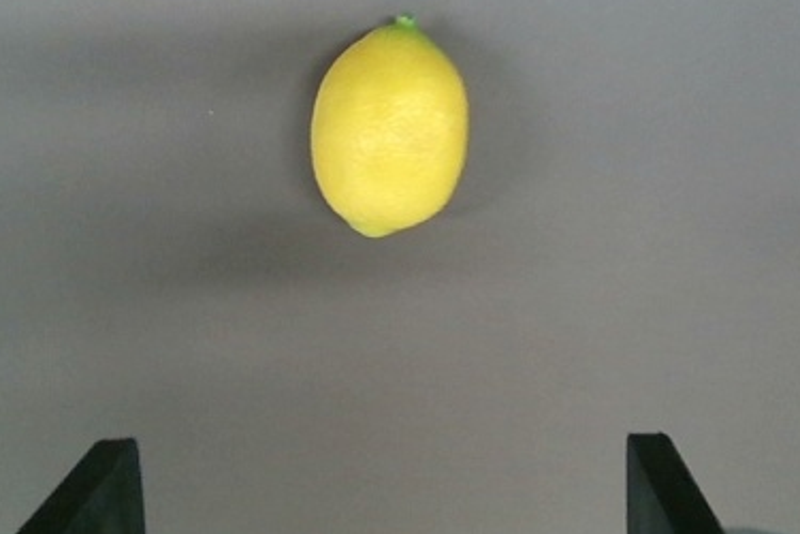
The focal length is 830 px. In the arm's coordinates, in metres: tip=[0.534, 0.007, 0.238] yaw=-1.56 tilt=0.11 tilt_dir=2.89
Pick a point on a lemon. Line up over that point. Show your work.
Lemon: pixel (389, 116)
Going straight down, the gripper lands at: (422, 191)
Error right in the picture ≈ -0.013 m
Error up in the picture ≈ 0.031 m
Picture right, in the arm's axes = (cos(yaw), sin(yaw)) = (cos(-1.56), sin(-1.56)) = (0.011, -1.000)
Picture up, in the arm's axes = (-sin(yaw), cos(yaw)) = (1.000, 0.011)
Move = error right × picture right + error up × picture up = -0.013 × (0.011, -1.000) + 0.031 × (1.000, 0.011) = (0.031, 0.013) m
Goal = tip + move = (0.534, 0.007) + (0.031, 0.013) = (0.565, 0.020) m
Distance to move = √(0.031² + 0.013²) = 0.034 m
Lined up already (within 0.02 m)? 0.034 ≥ 0.02, so no
